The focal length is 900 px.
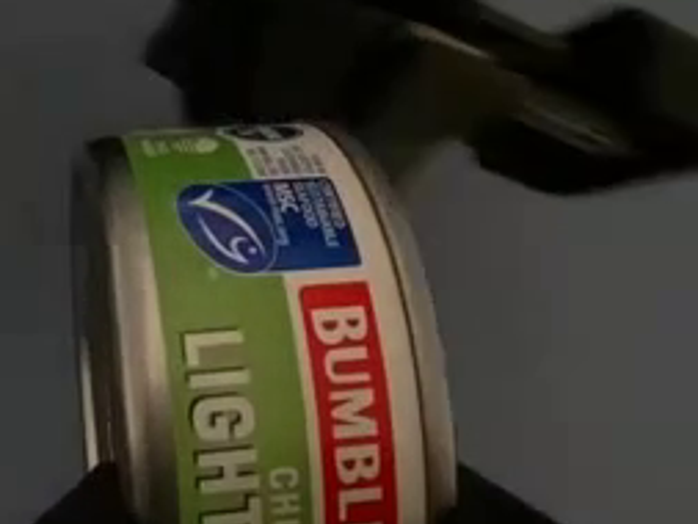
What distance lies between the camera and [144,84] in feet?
0.90

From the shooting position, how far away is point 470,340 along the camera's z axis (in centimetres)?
28.7

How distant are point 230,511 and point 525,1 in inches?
12.38

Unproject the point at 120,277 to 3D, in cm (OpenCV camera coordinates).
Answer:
(-2.4, 0.2, 9.1)

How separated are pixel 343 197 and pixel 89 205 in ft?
0.10

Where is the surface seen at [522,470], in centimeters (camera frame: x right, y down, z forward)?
(5.0, 6.3, 27.6)

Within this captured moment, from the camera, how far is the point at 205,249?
0.308 feet

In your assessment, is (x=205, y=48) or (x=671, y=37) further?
(x=671, y=37)

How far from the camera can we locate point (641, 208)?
34.5cm

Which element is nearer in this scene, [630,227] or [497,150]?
[497,150]

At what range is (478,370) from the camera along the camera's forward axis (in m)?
0.28

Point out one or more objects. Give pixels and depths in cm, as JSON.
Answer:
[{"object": "green-label tuna tin", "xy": [268, 428], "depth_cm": 8.8}]

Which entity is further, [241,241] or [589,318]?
[589,318]

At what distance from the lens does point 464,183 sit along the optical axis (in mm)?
313

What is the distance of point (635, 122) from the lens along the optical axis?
0.22 m

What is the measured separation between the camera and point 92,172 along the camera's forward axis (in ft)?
0.34
